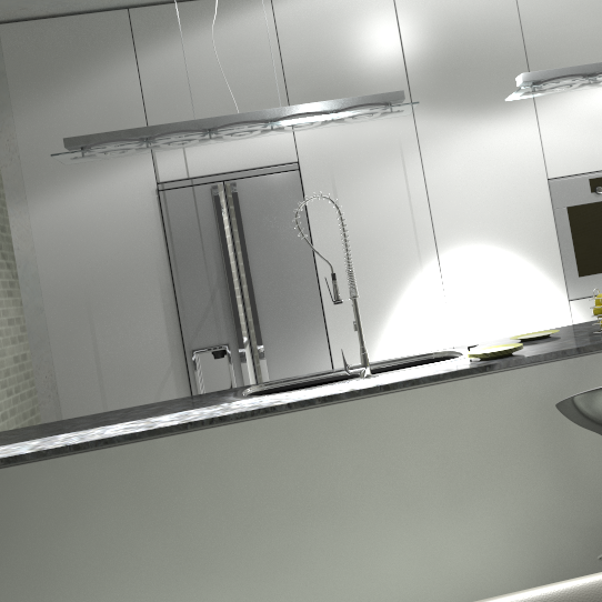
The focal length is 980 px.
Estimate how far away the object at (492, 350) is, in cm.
375.9
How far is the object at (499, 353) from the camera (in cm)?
375.8
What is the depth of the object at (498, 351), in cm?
375.9
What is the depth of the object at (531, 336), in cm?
420.3
